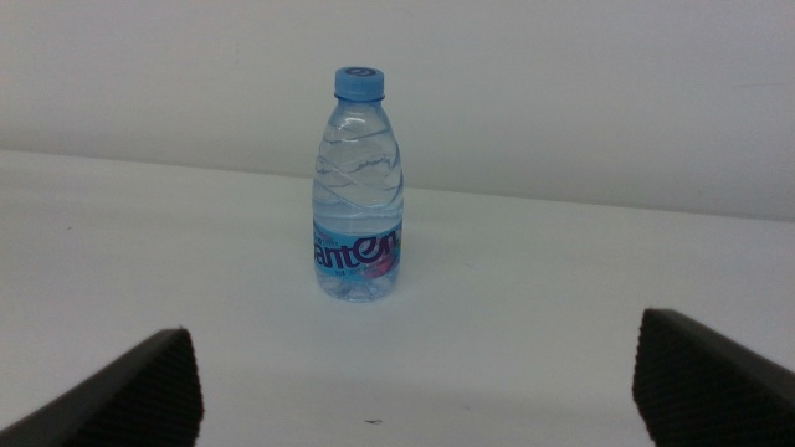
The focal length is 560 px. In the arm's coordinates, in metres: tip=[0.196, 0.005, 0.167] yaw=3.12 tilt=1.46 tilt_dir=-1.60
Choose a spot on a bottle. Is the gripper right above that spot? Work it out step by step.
Bottle: at (357, 186)
Spot straight below the gripper: below the picture
Gap right in the picture ≈ -0.026 m
Gap up in the picture ≈ 0.239 m
Picture right, in the arm's axes = (cos(yaw), sin(yaw)) = (cos(3.12), sin(3.12)) = (-1.000, 0.022)
Picture up, in the arm's axes = (-sin(yaw), cos(yaw)) = (-0.022, -1.000)
Move = gap right × picture right + gap up × picture up = -0.026 × (-1.000, 0.022) + 0.239 × (-0.022, -1.000) = (0.021, -0.240) m
Goal = tip + move = (0.196, 0.005) + (0.021, -0.240) = (0.217, -0.235) m
Length of the move = √(0.021² + (-0.240)²) = 0.241 m
Lined up (within 0.02 m)? 0.241 ≥ 0.02, so no
